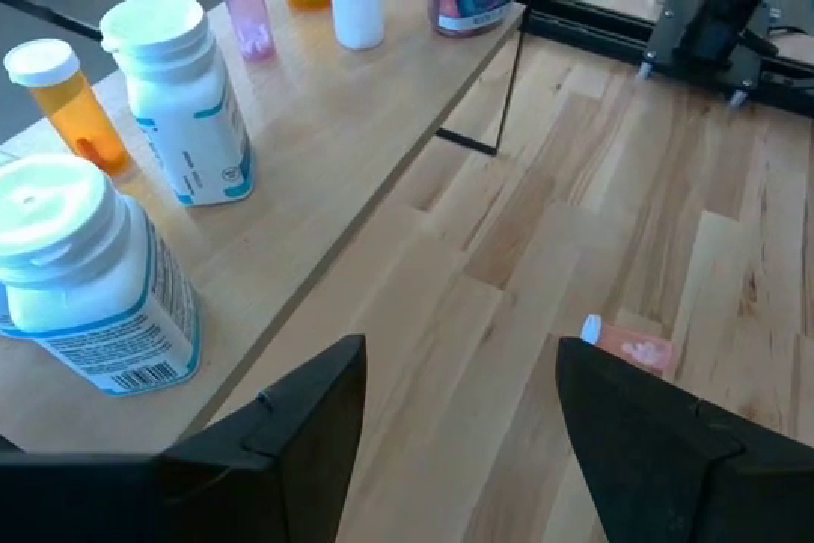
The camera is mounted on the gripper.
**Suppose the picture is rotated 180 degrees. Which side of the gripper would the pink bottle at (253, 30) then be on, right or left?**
right

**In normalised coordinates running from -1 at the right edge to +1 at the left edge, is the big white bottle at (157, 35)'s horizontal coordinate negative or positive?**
positive

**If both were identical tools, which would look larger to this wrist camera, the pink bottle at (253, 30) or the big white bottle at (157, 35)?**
the big white bottle

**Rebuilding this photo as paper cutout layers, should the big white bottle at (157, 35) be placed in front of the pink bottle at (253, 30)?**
yes

